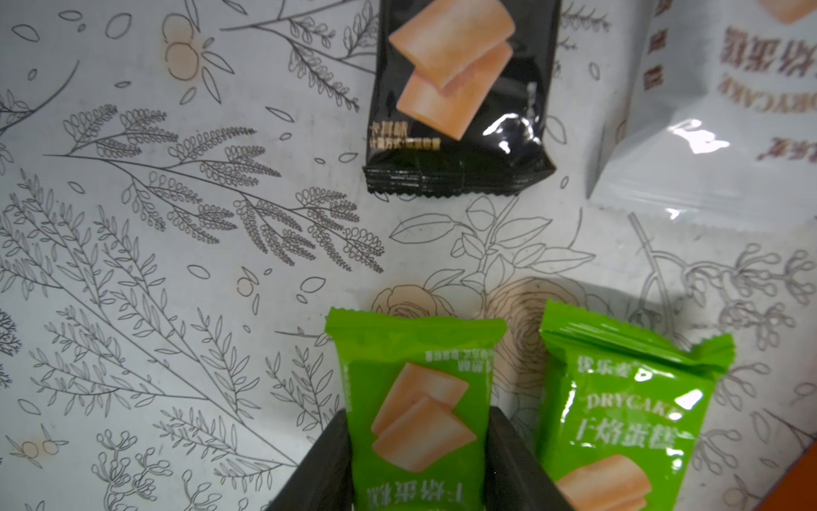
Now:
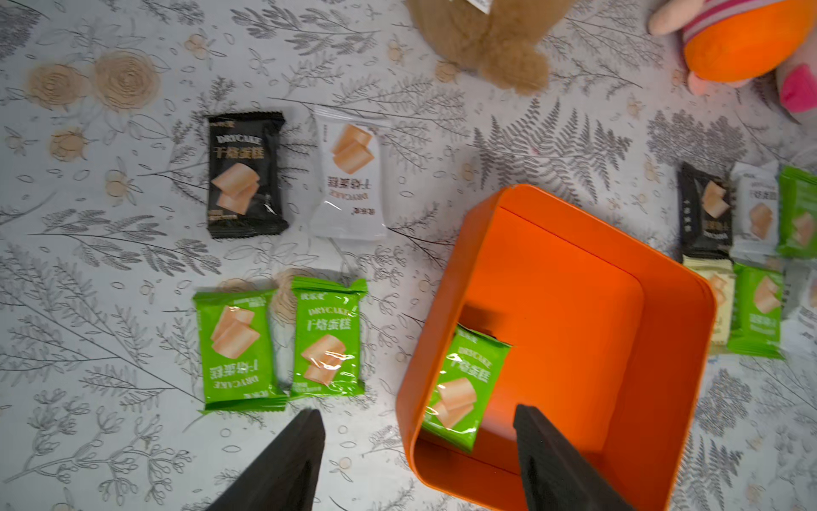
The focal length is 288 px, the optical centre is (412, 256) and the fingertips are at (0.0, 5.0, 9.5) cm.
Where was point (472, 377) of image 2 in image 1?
out of view
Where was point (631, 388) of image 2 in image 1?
out of view
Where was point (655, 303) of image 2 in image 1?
out of view
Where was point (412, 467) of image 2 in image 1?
out of view
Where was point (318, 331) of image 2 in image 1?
[598, 444]
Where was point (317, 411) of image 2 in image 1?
out of view
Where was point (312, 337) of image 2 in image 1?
[582, 455]
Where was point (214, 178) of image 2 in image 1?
[395, 30]
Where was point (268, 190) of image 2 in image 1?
[534, 69]
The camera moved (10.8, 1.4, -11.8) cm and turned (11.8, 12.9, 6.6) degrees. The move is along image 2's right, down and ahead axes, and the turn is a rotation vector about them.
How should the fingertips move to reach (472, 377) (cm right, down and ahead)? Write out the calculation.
Match in image 1: out of view, so can't triangulate
Estimated depth ≈ 20.0 cm
Right of the camera ≈ 4.1 cm
Down from the camera ≈ 7.8 cm
From the fingertips = (right, down, depth) − fingertips = (4.1, 7.8, 20.0) − (0.0, 5.0, 9.5) = (4.1, 2.8, 10.5) cm
Between the fingers? no
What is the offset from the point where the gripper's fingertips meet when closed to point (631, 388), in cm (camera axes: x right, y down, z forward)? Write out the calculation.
Match in image 1: out of view, so can't triangulate
Estimated depth ≈ 24.2 cm
Right of the camera ≈ 18.4 cm
Down from the camera ≈ 10.4 cm
From the fingertips = (right, down, depth) − fingertips = (18.4, 10.4, 24.2) − (0.0, 5.0, 9.5) = (18.4, 5.4, 14.7) cm
Between the fingers? no
